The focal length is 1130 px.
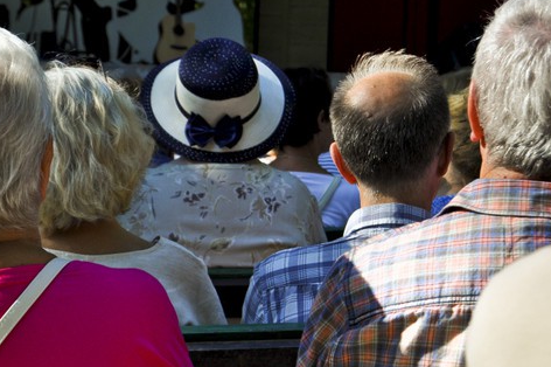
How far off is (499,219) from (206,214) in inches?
59.0

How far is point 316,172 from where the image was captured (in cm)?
379

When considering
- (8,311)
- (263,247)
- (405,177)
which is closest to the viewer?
(8,311)

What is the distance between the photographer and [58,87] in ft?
7.25

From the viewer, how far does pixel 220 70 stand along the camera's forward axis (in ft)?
11.1

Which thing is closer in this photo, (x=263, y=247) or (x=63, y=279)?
(x=63, y=279)

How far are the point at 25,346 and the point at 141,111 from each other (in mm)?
972

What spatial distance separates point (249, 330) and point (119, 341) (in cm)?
38

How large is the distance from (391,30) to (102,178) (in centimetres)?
862

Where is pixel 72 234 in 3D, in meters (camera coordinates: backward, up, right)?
(-2.20, -0.10, -0.39)

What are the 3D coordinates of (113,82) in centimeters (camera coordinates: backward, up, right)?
(-238, 21, -34)

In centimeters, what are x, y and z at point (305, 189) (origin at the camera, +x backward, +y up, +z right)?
(-302, -2, 8)

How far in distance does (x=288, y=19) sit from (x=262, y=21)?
266mm

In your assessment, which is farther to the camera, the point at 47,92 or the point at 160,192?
the point at 160,192

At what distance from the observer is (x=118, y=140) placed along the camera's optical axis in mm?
2203

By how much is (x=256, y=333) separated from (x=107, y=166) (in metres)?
0.53

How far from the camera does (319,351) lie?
1638 mm

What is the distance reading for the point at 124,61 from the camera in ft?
34.9

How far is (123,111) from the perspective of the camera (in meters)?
2.24

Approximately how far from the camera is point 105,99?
7.28 ft

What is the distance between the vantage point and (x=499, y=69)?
5.41 ft

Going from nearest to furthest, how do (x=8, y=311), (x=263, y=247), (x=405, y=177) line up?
(x=8, y=311) → (x=405, y=177) → (x=263, y=247)

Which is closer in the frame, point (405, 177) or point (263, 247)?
point (405, 177)
